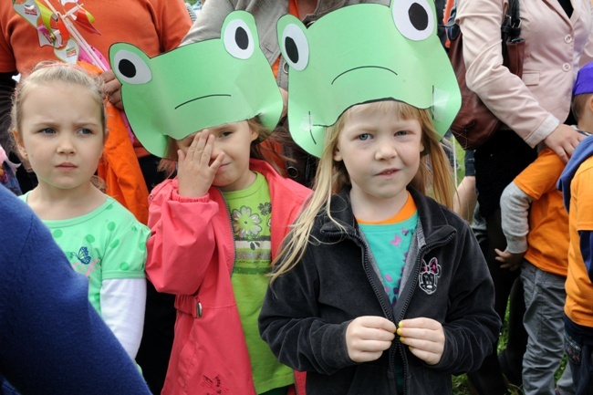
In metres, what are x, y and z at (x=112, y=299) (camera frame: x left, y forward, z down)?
(0.55, 2.02, 0.31)

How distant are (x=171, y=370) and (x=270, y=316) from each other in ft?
1.69

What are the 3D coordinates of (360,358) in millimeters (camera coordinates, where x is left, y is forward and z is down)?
(-160, 1683, 403)

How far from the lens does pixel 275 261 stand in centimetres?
193

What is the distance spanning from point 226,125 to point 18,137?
0.67 m

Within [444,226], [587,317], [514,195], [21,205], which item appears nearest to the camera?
[21,205]

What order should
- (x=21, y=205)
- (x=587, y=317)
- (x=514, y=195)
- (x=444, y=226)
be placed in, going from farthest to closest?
(x=514, y=195) > (x=587, y=317) > (x=444, y=226) > (x=21, y=205)

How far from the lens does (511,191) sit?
2.79 metres

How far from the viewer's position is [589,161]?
7.56 ft

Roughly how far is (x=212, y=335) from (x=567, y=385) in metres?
1.60

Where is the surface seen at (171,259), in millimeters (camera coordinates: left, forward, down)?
(372, 2000, 184)

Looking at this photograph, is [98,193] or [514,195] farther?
[514,195]

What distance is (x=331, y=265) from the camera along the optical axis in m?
1.86

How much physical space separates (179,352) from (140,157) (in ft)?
2.76

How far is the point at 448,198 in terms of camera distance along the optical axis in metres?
2.13

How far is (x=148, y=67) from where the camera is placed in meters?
2.13

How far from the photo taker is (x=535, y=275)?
2.88 meters

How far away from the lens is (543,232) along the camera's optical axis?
2822mm

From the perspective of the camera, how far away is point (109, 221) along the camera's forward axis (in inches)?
82.7

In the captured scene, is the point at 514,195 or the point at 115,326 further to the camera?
the point at 514,195

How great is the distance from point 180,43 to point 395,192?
1317 millimetres

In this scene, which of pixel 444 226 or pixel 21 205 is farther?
pixel 444 226

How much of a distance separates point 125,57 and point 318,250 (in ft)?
2.85
